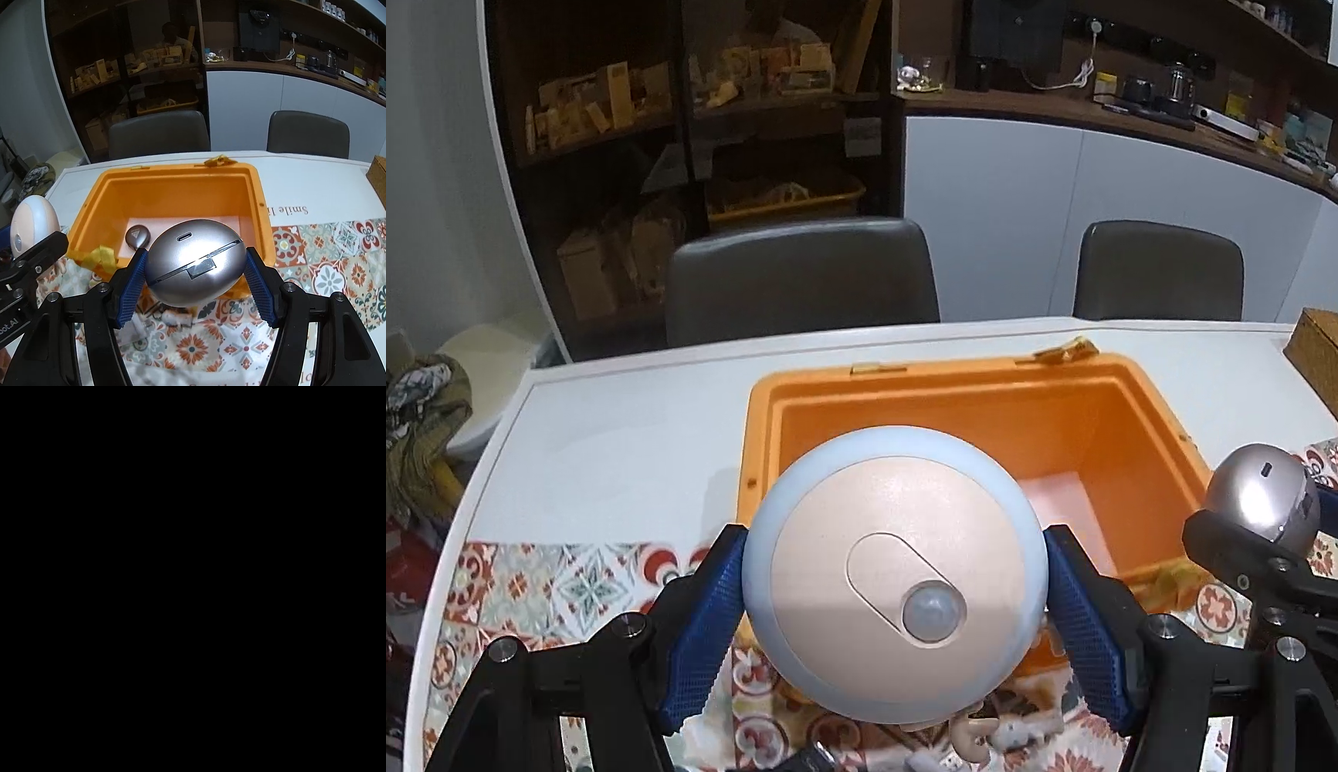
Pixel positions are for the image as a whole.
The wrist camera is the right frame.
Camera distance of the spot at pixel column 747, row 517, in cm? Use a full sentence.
The spot at pixel column 747, row 517 is at a depth of 24.1 cm.
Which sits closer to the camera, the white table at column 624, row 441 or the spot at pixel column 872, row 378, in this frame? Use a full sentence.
Out of the white table at column 624, row 441 and the spot at pixel column 872, row 378, closest to the camera is the spot at pixel column 872, row 378.
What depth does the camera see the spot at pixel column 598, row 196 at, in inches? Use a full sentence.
The z-distance from the camera to the spot at pixel column 598, row 196 is 41.2 in.
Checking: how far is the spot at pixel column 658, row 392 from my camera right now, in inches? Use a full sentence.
The spot at pixel column 658, row 392 appears at a camera distance of 21.4 in.
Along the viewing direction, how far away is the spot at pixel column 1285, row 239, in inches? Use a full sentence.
From the lens, the spot at pixel column 1285, row 239 is about 41.8 in away.
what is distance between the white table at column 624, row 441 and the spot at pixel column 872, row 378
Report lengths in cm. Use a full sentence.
The vector from the white table at column 624, row 441 to the spot at pixel column 872, row 378 has a length of 32.4 cm.
